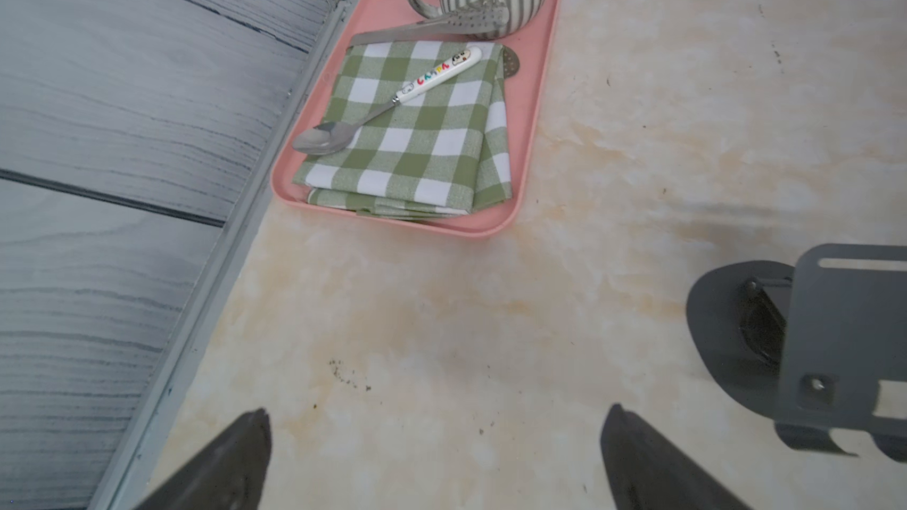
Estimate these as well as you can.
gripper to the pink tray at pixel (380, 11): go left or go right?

Left

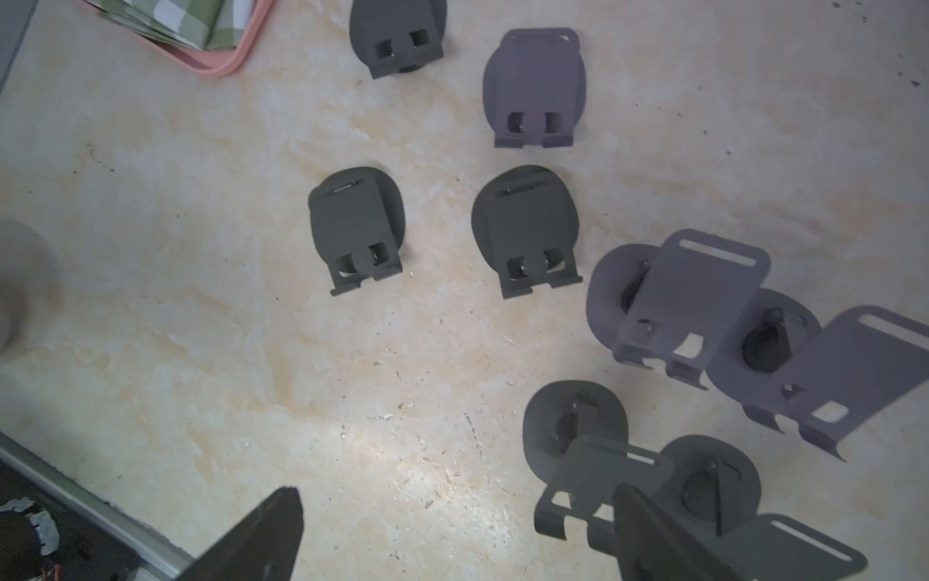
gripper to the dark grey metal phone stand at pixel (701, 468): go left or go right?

Right

